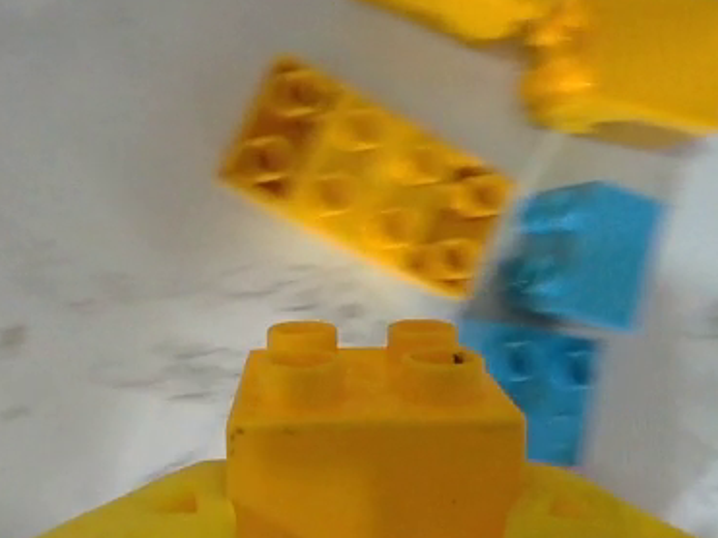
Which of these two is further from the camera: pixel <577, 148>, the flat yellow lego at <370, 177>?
Pixel <577, 148>
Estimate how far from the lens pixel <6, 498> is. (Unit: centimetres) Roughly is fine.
17 centimetres
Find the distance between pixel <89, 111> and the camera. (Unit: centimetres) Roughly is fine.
17 centimetres
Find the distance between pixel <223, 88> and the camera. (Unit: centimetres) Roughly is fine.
18 centimetres
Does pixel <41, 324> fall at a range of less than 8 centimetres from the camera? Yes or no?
No
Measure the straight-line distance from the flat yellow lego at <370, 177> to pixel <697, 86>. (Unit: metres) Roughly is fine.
0.08 metres
